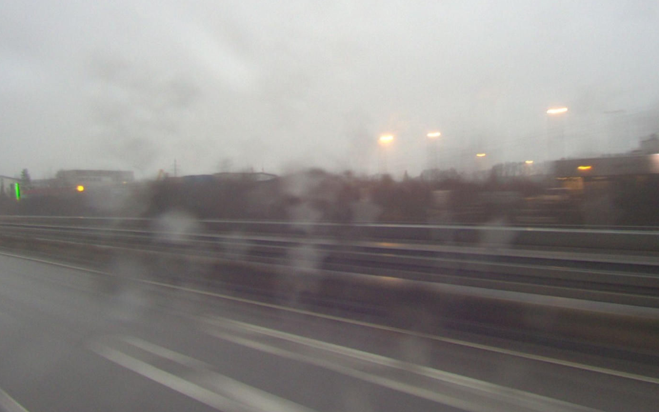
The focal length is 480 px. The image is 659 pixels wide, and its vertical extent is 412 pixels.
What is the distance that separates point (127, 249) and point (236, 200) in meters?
26.3

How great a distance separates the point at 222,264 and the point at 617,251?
780cm

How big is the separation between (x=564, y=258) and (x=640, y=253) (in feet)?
3.15

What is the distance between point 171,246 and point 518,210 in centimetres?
1595

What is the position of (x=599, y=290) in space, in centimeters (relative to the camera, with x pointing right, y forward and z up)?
(286, 502, -87)

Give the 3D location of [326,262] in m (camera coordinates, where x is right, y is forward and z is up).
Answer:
(-0.04, 7.64, -0.87)

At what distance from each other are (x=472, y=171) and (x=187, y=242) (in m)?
15.9

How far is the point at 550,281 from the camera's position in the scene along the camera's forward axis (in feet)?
17.7

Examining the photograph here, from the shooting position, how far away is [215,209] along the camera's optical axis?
1328 inches

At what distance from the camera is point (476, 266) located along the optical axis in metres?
6.04

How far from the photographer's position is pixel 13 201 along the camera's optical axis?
2940 inches

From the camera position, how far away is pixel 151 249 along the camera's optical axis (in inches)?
444

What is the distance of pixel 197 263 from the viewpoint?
11.1 metres

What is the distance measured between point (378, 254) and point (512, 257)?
1.97 metres

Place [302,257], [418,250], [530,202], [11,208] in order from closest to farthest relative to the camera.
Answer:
1. [418,250]
2. [302,257]
3. [530,202]
4. [11,208]

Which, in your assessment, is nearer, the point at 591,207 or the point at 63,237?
the point at 63,237

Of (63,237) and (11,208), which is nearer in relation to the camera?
(63,237)

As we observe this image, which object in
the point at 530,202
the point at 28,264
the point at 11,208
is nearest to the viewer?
the point at 28,264

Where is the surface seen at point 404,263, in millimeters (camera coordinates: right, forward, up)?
(1065, 6732, -791)

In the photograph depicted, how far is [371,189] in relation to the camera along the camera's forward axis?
2895 centimetres

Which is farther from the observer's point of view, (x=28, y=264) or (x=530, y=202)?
(x=530, y=202)

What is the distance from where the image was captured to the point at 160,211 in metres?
39.5

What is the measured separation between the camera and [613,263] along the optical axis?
5.54 m
